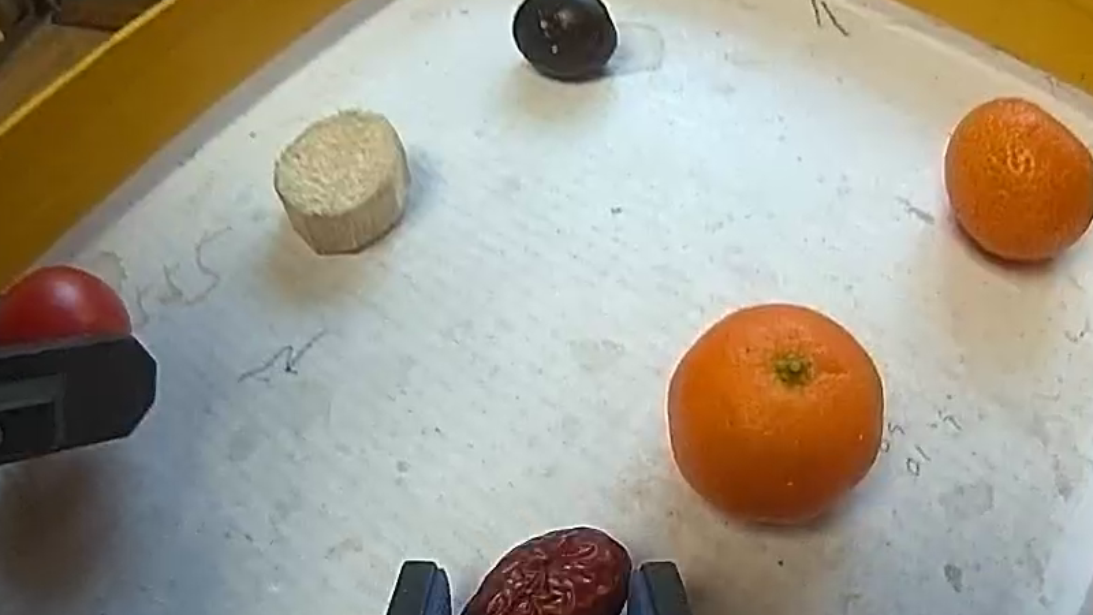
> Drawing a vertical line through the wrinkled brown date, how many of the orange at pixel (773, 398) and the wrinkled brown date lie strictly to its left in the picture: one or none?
None
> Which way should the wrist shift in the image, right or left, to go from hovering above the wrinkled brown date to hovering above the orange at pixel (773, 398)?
Right
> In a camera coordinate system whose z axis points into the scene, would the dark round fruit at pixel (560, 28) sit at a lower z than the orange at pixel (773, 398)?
No
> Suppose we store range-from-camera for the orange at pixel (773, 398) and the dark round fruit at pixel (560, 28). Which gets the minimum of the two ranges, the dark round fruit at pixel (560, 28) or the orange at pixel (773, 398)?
The orange
